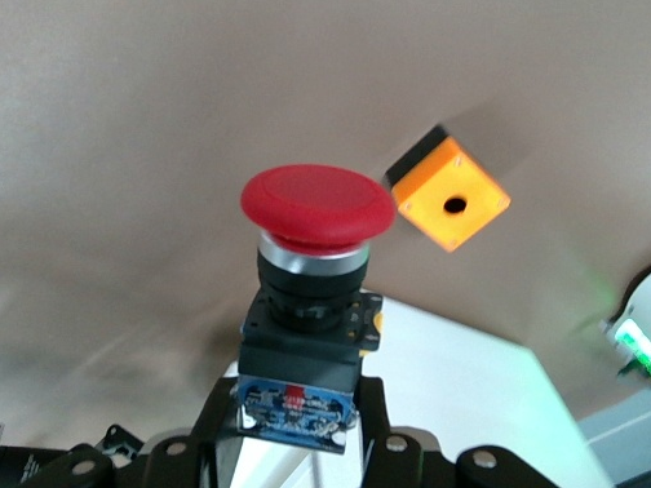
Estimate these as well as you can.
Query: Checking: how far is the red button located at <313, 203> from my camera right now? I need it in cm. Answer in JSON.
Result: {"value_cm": 12.6}
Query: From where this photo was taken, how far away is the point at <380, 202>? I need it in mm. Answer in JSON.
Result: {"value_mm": 130}
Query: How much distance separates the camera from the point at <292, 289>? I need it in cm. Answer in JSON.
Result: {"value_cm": 12.9}
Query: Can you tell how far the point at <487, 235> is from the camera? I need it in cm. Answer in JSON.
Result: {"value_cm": 55.4}
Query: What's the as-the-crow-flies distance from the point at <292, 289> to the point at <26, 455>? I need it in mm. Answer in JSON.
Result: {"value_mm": 428}
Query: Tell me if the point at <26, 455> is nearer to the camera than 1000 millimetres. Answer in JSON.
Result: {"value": true}
